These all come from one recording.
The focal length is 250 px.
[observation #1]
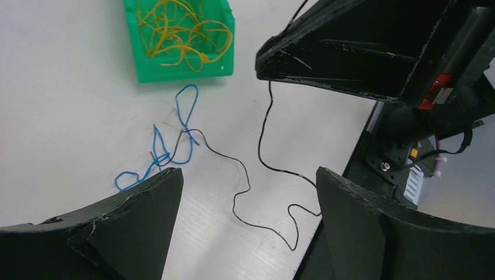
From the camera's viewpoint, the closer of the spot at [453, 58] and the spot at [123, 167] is the spot at [453, 58].
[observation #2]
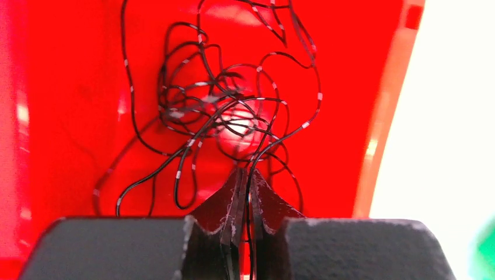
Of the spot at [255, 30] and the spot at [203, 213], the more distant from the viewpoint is the spot at [255, 30].
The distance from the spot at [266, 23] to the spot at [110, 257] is 6.4 inches.
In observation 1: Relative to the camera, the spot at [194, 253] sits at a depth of 10.7 inches.
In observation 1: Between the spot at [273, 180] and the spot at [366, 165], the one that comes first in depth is the spot at [273, 180].
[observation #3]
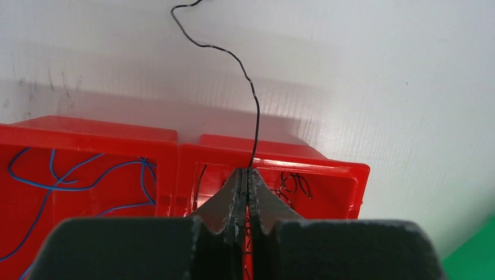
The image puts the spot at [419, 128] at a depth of 9.7 inches.
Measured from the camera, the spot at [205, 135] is 8.5 inches away.
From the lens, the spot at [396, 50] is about 8.9 inches away.
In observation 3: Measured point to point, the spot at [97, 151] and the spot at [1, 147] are 4.8 inches apart.
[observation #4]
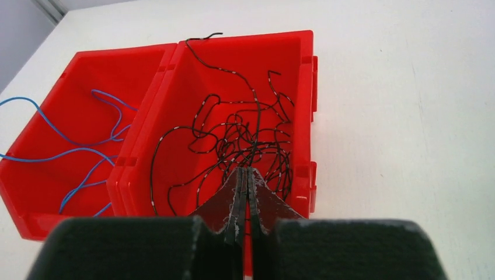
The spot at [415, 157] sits 8.3 inches from the camera.
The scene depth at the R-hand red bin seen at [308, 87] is 6.8 inches.
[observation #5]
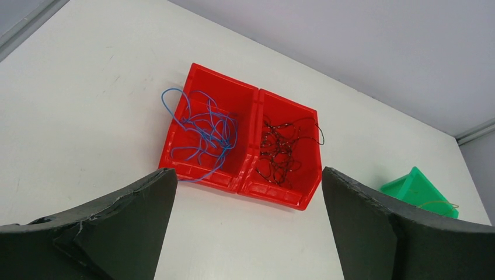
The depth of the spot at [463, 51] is 24.2 inches.
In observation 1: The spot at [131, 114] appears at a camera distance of 12.0 inches.
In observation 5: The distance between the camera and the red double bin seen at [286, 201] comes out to 15.9 inches.
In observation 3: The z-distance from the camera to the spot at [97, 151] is 5.4 inches.
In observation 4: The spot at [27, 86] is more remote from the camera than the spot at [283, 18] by 2.2 inches.
